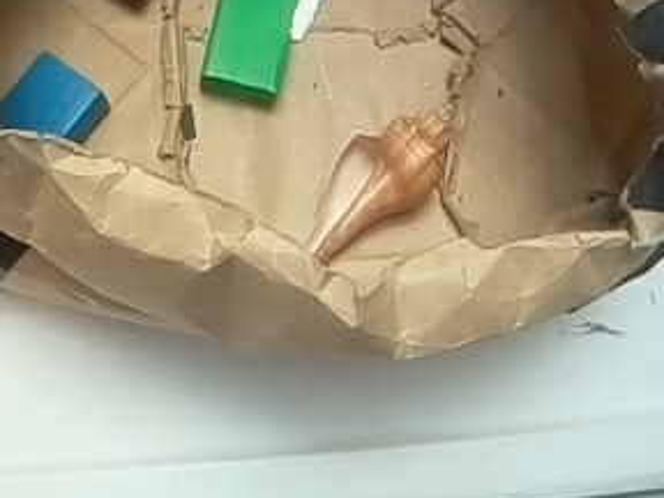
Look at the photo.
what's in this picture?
It's a view into an open, crinkled brown paper bag on a white surface, holding an orange-brown seashell, a green block and a blue block, with other items partly cut off at the top.

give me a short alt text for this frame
A spiral seashell and colored blocks inside a crumpled brown paper bag on a white surface.

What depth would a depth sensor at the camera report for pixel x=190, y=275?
18.3 centimeters

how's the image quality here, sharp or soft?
a bit soft and low-res

